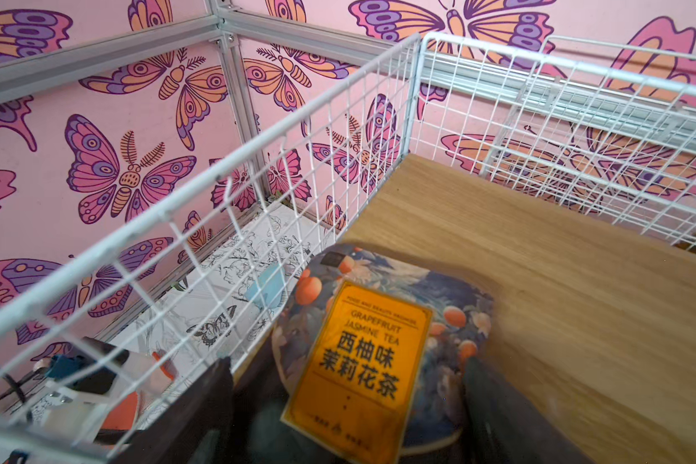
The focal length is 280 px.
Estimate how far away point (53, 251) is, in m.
0.455
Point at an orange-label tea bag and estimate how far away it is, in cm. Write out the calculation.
Position in the image: (366, 361)
Opposite edges: (308, 358), (413, 395)
Size in the image = sqrt((413 - 308)^2 + (395 - 358)^2) = 111 px
True size ≈ 3.5 cm
Depth = focal length * true size / size in the image = 280 * 3.5 / 111 = 8.8 cm
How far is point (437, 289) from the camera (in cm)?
11.9
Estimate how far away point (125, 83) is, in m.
0.453
